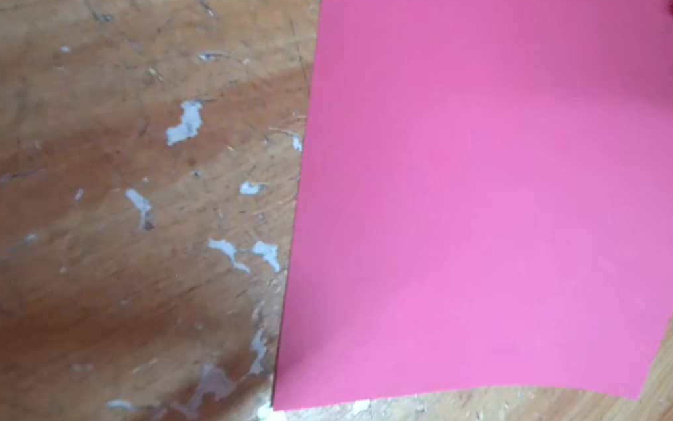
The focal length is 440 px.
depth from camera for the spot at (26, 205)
around 97 mm

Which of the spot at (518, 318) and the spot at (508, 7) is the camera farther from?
the spot at (518, 318)

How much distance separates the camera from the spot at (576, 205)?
around 152 mm

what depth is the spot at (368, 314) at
around 131 mm

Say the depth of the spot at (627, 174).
around 149 mm

